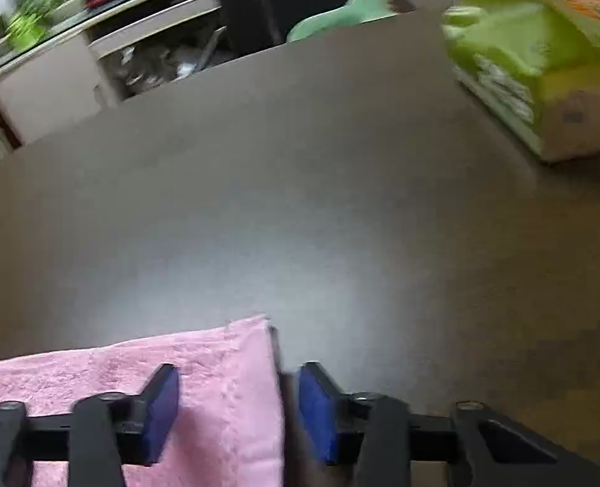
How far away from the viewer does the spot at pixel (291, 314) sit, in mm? 199 millimeters
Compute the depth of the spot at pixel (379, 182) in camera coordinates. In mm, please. 255 millimeters
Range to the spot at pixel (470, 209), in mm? 220 millimeters
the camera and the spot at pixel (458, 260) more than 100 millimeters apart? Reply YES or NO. YES
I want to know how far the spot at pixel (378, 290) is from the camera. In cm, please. 19.7 centimeters
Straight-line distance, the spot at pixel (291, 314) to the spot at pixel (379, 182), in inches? 3.8 inches
